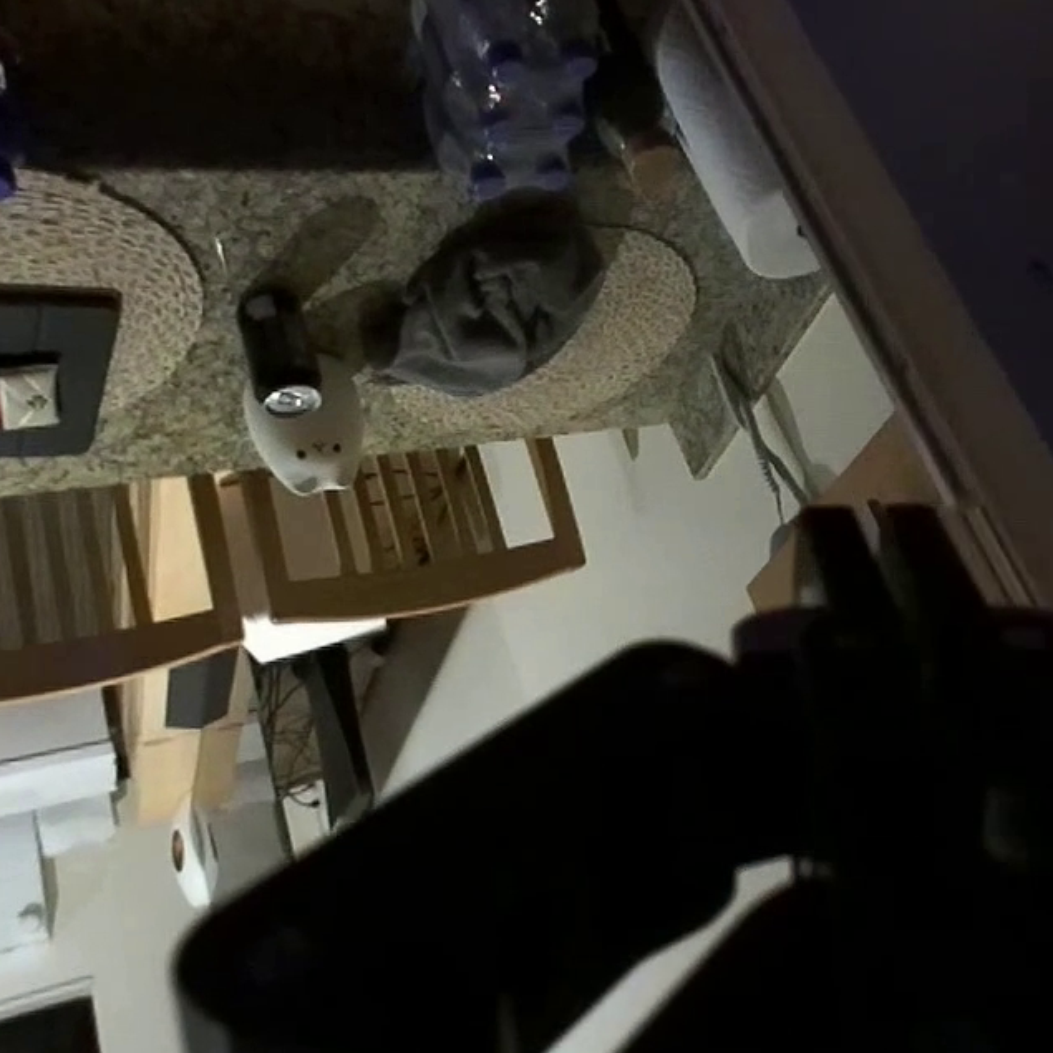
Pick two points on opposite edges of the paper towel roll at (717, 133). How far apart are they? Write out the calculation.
Real span ≈ 28.3 cm
Opposite edges: (657, 19), (792, 276)
Span in pixels = √((792 − 657)² + (276 − 19)²) = 290 px
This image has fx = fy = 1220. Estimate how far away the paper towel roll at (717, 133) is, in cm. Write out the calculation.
Distance from the camera = focal length × real span ÷ span in pixels = 1220 × 28.3 ÷ 290 = 119.1 cm
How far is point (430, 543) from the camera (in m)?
1.738
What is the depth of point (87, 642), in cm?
152.4
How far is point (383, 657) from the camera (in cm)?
295.1
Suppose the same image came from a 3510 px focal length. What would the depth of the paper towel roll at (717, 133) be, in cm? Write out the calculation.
Distance from the camera = focal length × real span ÷ span in pixels = 3510 × 28.3 ÷ 290 = 342.5 cm
